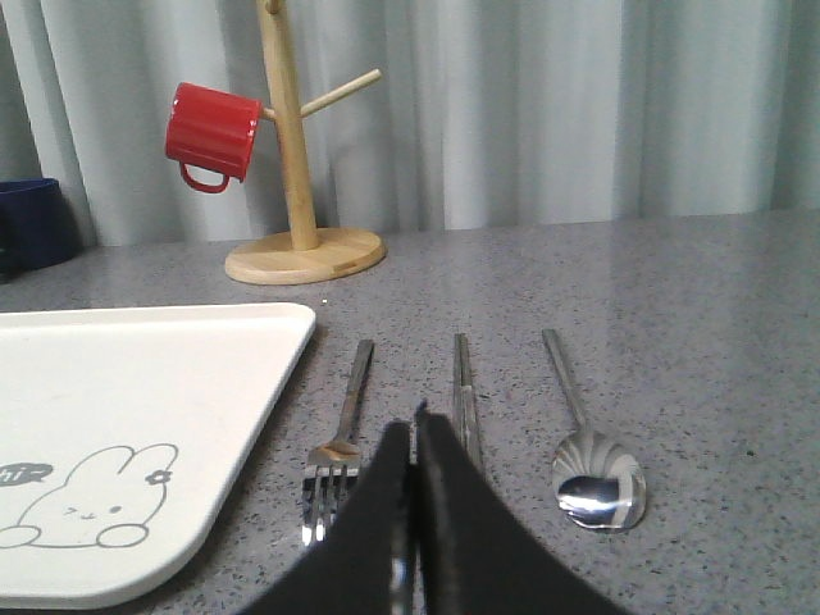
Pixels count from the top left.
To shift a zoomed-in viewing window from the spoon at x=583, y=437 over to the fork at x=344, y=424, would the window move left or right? left
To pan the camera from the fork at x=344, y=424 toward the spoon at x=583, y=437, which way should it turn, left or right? right
